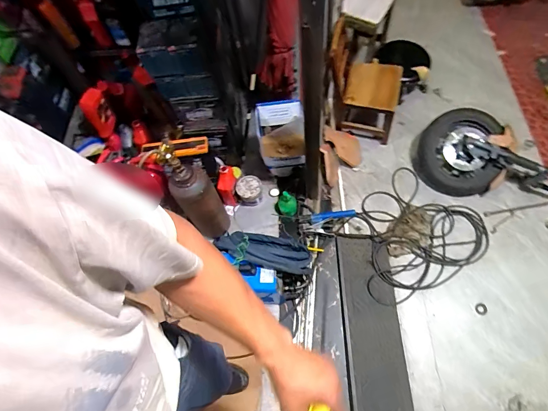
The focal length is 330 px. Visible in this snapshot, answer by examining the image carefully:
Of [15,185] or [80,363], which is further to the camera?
[80,363]

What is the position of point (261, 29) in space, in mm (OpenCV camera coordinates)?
(-38, -702, 1358)

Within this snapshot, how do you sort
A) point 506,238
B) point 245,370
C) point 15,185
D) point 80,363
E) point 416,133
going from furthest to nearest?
1. point 416,133
2. point 506,238
3. point 245,370
4. point 80,363
5. point 15,185

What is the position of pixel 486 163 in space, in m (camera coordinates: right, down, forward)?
(1.040, -0.203, 1.491)

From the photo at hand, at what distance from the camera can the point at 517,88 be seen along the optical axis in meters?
1.97

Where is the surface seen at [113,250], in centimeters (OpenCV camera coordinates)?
(-11.1, 3.3, 24.3)

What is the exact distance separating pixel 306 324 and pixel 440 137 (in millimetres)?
1158

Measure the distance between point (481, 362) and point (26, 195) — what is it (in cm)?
156.5

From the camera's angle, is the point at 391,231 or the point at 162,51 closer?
the point at 162,51

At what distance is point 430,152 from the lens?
1.68m

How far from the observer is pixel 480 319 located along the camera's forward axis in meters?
1.31

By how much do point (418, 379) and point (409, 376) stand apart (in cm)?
3.8

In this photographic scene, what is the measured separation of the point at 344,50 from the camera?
63.22 inches

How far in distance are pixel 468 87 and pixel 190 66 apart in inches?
63.70

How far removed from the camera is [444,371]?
122.0 cm

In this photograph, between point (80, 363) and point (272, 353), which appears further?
point (272, 353)

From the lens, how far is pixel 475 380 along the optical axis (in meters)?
1.18

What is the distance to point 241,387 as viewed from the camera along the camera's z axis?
1.26 meters

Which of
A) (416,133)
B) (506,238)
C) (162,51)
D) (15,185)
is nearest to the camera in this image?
(15,185)

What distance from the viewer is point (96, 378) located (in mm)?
245

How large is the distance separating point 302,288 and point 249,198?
48.2cm

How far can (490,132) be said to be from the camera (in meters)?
1.47

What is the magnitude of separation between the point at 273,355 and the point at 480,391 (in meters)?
1.19
